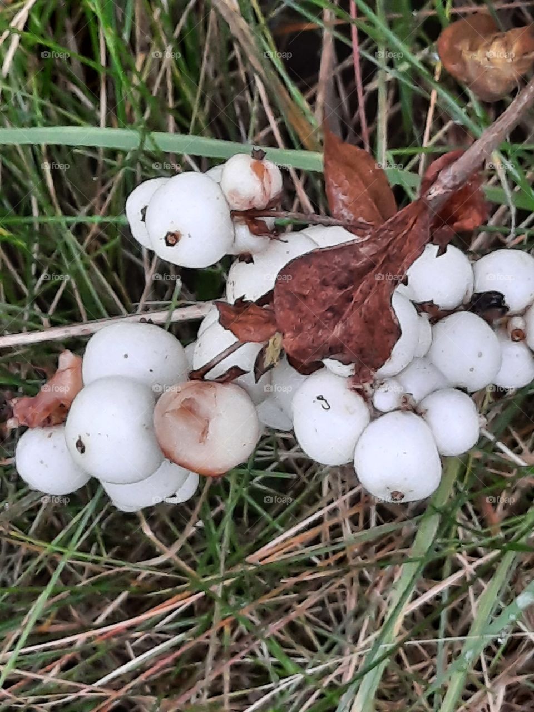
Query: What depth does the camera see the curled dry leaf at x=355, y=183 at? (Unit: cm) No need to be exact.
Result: 13 cm
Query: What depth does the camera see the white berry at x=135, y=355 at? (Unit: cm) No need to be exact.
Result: 14 cm
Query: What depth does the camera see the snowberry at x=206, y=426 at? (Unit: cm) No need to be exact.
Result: 13 cm
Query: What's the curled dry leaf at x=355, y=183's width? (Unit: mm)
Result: 7 mm
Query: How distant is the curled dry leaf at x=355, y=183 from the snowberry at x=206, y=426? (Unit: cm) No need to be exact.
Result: 3 cm
